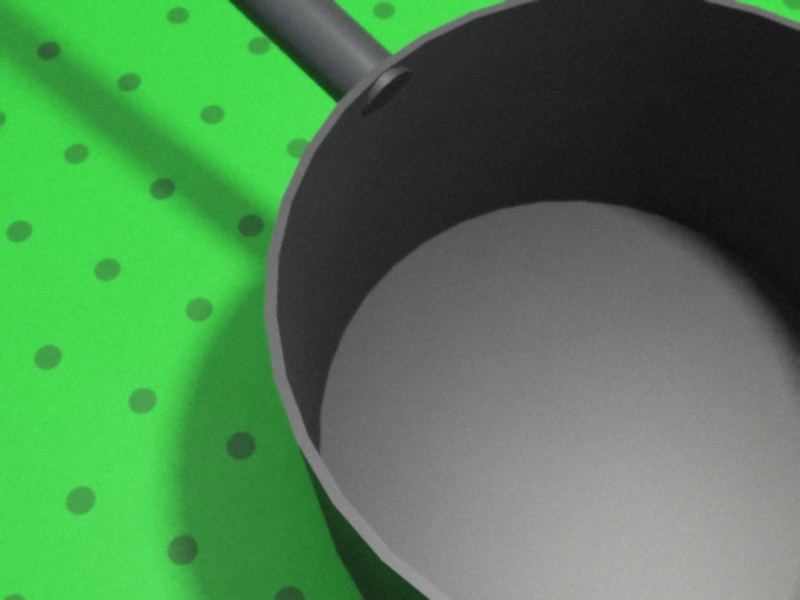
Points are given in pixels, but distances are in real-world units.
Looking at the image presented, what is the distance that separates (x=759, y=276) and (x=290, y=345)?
0.647 ft

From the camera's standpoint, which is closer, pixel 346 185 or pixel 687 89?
pixel 346 185

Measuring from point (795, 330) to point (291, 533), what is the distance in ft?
0.646

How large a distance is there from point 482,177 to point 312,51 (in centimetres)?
10.1

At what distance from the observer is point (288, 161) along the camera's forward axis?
1.384 ft

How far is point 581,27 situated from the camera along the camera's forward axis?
0.323 metres

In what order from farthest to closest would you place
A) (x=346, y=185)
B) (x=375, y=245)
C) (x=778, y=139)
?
(x=375, y=245) → (x=778, y=139) → (x=346, y=185)

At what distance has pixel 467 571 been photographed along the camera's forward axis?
1.124 feet

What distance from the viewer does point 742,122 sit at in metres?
0.344

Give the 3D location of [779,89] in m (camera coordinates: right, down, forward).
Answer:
(0.119, -0.066, 0.325)

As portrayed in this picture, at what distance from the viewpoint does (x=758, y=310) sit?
0.386m

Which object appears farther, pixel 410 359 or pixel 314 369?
pixel 410 359

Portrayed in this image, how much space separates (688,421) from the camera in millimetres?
366

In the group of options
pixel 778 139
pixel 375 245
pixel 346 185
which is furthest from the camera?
pixel 375 245

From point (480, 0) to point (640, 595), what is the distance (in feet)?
0.863

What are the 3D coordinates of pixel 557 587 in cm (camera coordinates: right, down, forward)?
(5.2, 9.4, 34.0)

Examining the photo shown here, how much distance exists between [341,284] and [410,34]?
0.148 m

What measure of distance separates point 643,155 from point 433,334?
100mm

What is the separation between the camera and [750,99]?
1.096ft

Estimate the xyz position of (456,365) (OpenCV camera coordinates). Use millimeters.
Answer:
(20, 24, 376)

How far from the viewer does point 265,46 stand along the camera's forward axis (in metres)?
0.449

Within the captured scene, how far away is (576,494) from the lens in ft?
1.162

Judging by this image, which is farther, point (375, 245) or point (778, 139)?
point (375, 245)
